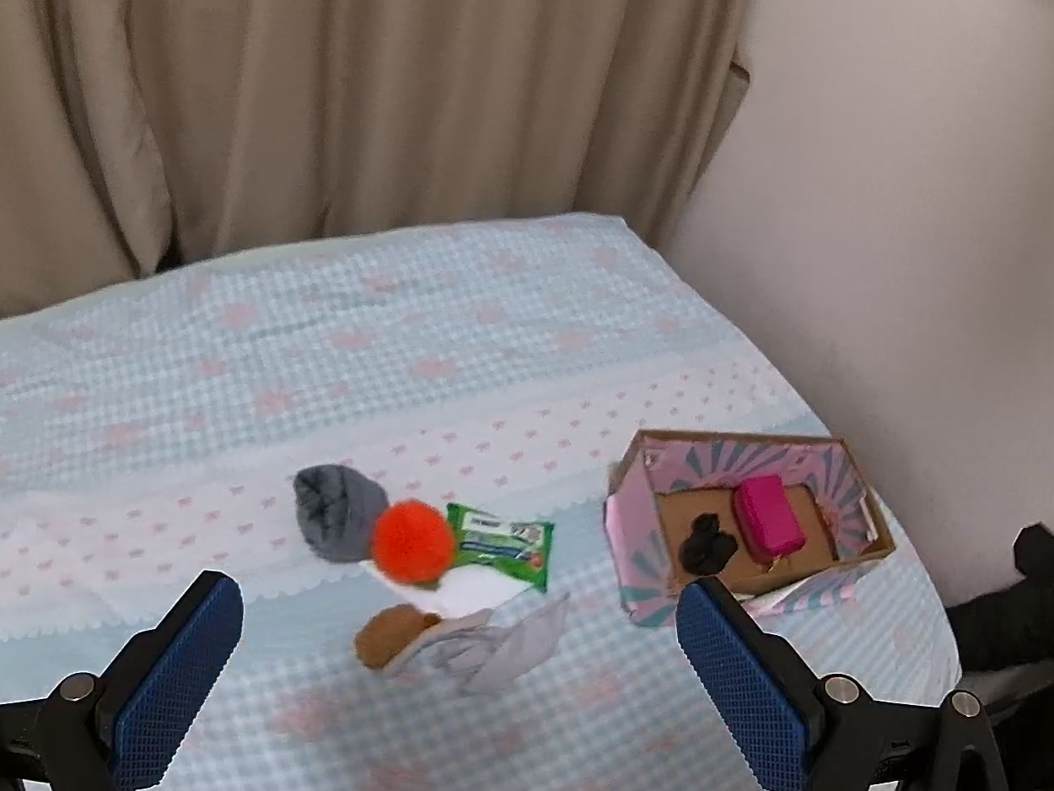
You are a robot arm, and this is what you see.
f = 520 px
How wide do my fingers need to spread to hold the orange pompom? 7.5 cm
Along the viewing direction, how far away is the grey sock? 47.4 cm
